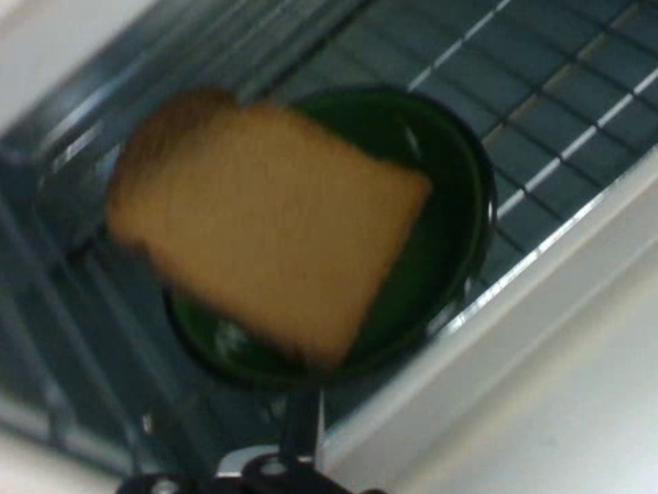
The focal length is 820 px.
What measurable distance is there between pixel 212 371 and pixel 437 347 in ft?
0.328

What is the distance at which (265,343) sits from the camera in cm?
36.3

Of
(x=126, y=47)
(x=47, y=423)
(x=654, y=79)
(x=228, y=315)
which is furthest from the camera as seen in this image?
(x=126, y=47)

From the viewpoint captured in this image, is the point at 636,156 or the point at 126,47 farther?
the point at 126,47

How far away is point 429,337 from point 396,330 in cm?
1.7

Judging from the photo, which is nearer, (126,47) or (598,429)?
(598,429)

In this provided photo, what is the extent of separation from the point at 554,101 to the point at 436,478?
214 mm

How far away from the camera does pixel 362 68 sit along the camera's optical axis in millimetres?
534

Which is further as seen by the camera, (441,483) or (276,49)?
(276,49)

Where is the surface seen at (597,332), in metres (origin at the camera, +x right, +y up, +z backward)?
(0.130, -0.041, -0.396)

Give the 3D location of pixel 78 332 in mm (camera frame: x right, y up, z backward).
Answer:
(-122, -42, -411)

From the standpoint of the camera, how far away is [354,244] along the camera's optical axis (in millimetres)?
376

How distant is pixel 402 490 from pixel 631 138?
0.698 feet

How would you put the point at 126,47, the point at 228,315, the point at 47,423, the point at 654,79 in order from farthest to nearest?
the point at 126,47, the point at 654,79, the point at 228,315, the point at 47,423

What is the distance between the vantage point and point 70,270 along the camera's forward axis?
490 mm

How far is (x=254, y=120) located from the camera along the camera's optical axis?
0.399 meters

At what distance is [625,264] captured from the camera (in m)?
0.398

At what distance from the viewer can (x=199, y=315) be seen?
36.8 cm

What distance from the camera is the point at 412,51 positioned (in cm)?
52.2

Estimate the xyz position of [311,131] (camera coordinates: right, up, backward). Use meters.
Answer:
(-0.008, 0.056, -0.399)

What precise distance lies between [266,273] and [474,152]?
0.107m

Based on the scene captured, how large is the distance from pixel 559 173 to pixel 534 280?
0.079m

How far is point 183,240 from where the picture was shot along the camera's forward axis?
36.9 centimetres
